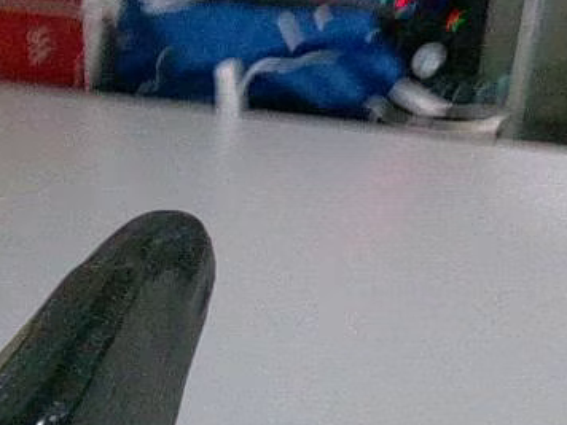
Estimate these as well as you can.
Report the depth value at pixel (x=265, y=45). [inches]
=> The camera is 32 inches from pixel (x=265, y=45).
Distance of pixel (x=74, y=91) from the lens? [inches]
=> It's roughly 35 inches from the lens.
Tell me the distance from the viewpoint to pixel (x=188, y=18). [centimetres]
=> That's 82 centimetres.
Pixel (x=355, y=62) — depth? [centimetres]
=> About 84 centimetres.
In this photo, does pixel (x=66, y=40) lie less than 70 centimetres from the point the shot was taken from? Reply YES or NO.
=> NO.
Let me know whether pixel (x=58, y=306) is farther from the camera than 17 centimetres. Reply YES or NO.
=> NO.
